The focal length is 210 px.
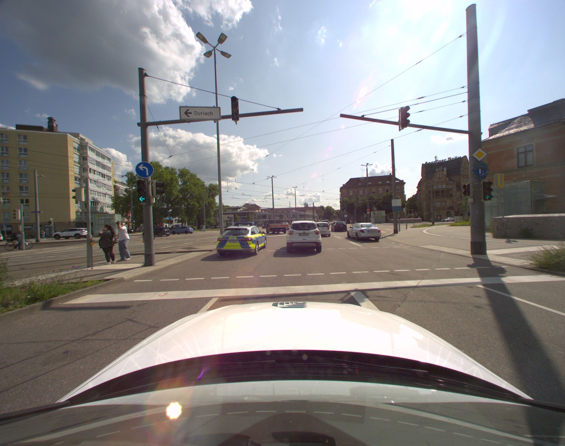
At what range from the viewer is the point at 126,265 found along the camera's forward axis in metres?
8.26

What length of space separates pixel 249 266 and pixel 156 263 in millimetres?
3806

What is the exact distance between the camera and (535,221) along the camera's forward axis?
12.8 metres

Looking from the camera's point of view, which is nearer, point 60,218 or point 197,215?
point 60,218

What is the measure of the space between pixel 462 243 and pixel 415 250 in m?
4.04

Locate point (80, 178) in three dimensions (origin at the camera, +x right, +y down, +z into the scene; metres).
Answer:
(-50.03, -10.26, 51.32)

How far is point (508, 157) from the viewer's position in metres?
25.8

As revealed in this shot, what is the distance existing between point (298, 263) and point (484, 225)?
77.3 feet

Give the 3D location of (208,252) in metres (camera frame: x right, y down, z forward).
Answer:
(-4.20, 1.62, 11.44)

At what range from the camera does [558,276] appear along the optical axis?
18.5 ft

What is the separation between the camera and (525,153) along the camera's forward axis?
24.7m

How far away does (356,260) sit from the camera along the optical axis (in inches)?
328

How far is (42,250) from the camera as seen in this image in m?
16.1

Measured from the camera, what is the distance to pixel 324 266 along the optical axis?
23.7 feet

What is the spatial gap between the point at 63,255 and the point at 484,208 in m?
34.2

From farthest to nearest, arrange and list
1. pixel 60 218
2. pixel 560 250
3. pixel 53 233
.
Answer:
pixel 60 218 → pixel 53 233 → pixel 560 250

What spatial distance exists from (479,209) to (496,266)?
15.5 meters

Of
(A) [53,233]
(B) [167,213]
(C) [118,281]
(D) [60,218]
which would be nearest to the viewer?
(C) [118,281]

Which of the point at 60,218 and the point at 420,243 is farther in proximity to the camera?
the point at 60,218

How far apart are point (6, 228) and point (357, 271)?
6254cm

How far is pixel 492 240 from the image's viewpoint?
1268 cm

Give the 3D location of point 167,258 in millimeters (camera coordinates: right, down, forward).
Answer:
(-5485, 1654, 9735)
